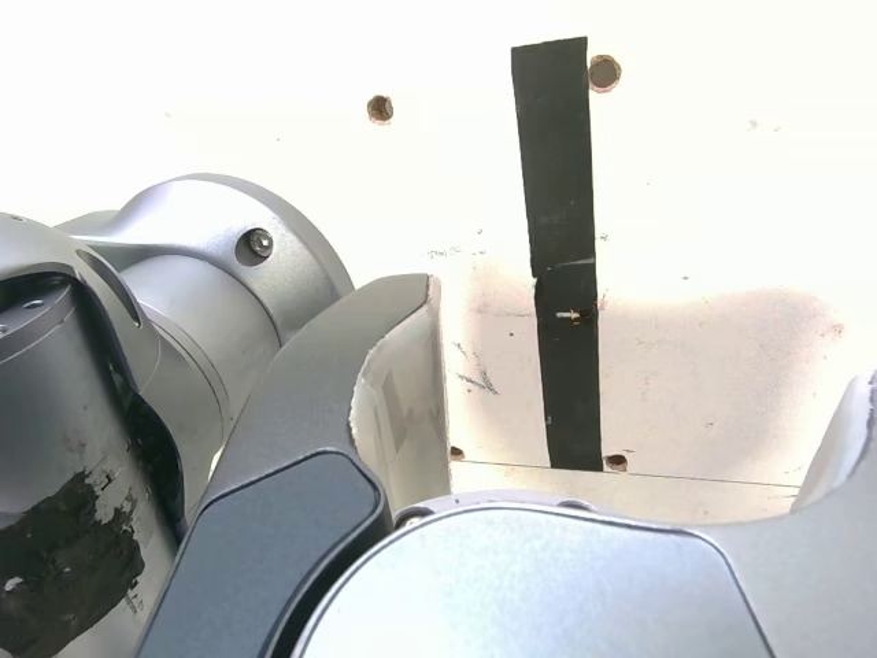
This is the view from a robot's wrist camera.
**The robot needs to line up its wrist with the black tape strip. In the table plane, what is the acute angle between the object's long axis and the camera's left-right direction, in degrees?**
80

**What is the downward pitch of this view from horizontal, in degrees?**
56

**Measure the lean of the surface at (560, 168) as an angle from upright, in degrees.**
89

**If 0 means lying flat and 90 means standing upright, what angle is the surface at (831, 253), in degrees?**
0

